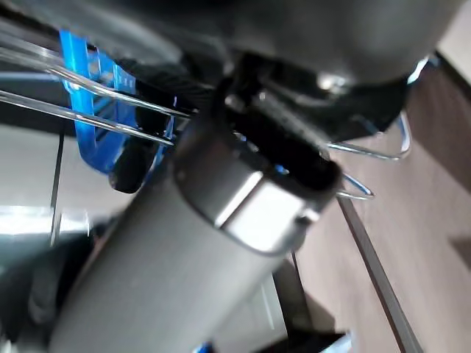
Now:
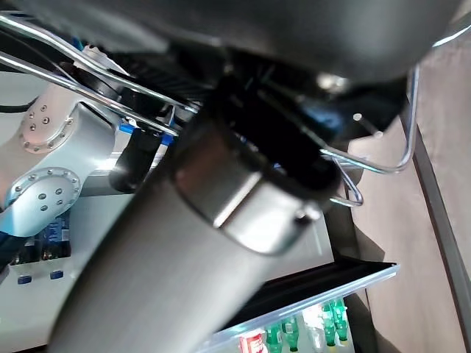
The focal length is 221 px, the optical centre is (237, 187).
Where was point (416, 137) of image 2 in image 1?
[348, 202]
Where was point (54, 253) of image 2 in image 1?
out of view
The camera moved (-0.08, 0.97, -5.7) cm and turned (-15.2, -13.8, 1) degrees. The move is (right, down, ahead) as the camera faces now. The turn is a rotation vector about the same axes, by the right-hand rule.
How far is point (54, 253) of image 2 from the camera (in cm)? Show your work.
In image 1: out of view, so can't triangulate
Depth ≈ 58.8 cm
